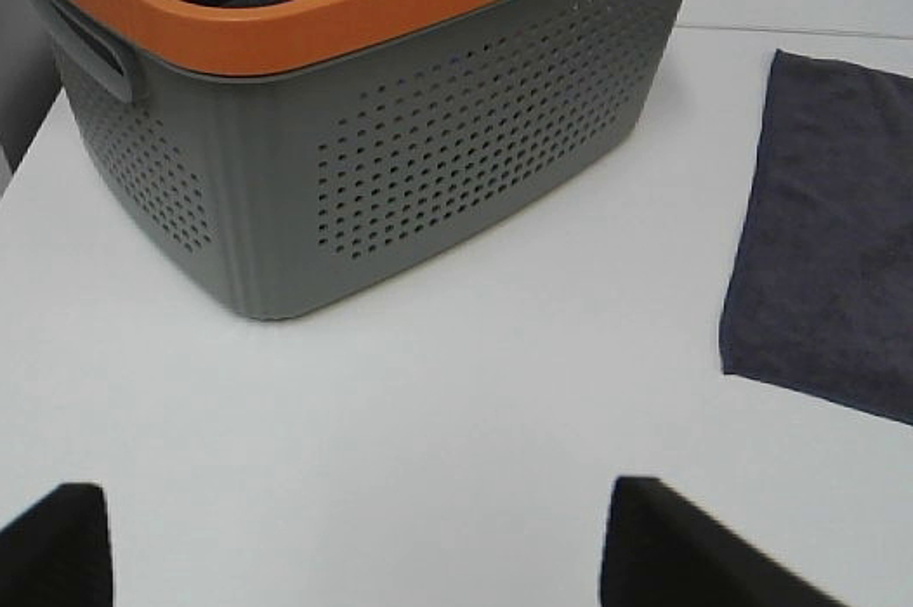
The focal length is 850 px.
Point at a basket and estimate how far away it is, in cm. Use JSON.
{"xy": [306, 146], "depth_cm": 38.3}
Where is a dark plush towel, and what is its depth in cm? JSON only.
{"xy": [818, 311], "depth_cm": 48.7}
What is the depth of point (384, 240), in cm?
46.6
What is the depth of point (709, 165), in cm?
57.6
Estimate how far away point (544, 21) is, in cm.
42.3
